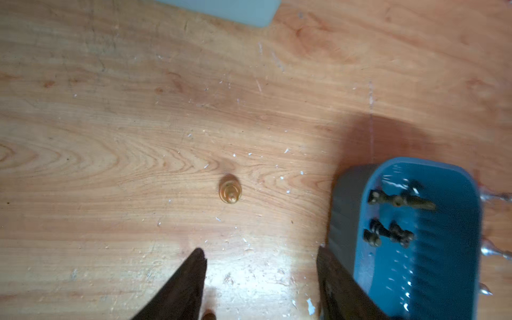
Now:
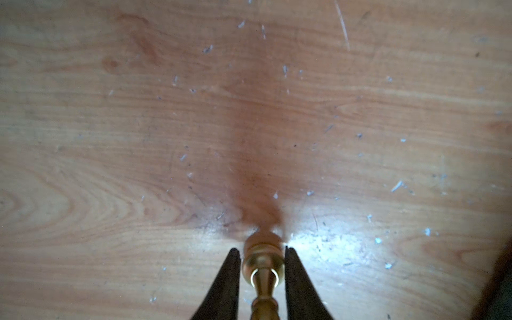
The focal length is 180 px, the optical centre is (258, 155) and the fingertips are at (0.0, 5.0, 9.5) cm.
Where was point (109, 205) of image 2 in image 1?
[142, 160]
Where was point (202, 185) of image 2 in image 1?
[198, 149]
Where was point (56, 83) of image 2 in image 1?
[128, 96]
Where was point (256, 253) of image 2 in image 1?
[224, 182]
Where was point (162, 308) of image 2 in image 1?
[163, 230]
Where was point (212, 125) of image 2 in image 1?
[205, 120]
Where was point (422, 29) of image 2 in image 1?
[286, 91]
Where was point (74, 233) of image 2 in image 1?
[114, 179]
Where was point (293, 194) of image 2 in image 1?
[242, 154]
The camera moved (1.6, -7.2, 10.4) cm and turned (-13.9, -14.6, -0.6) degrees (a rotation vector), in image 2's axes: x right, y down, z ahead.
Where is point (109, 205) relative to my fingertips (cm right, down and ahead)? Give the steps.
Match in image 1: (142, 160)
Lens distortion: small
Without the rotation = (142, 160) rotated by (13.9, 14.6, 0.6) degrees = (197, 117)
Disparity in x = 197 - 109 = 88 px
Pixels from centre = 197 - 258 = -61 px
Depth = (focal length * move right - pixels from centre * move ahead) / disparity = (180 * 1.6 - (-61) * 10.4) / 88 = (288 - (-634.4)) / 88 = 922.4 / 88 = 10.5 cm
Right of the camera ~ -8.8 cm
Down from the camera ~ 2.8 cm
From the fingertips = (right, down, depth) - fingertips = (-8.8, 2.8, 10.5) - (0.0, 5.0, 9.5) = (-8.8, -2.2, 1.0) cm
Is that point where the fingertips would close? no
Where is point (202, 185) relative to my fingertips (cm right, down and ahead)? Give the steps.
Match in image 1: (198, 149)
Lens distortion: small
Without the rotation = (198, 149) rotated by (13.9, 14.6, 0.6) degrees = (245, 105)
Disparity in y = 105 - 185 = -80 px
Pixels from centre = 105 - 155 = -50 px
Depth = (focal length * move down - pixels from centre * move ahead) / disparity = (180 * (-7.2) - (-50) * 10.4) / (-80) = (-1296 - (-520)) / (-80) = -776 / (-80) = 9.7 cm
Right of the camera = (x - centre x) * depth / focal length = (202 - 258) * 9.7 / 180 = -3.0 cm
Down from the camera = (y - centre y) * depth / focal length = (185 - 155) * 9.7 / 180 = 1.6 cm
From the fingertips = (right, down, depth) - fingertips = (-3.0, 1.6, 9.7) - (0.0, 5.0, 9.5) = (-3.0, -3.4, 0.2) cm
Is that point where the fingertips would close? no
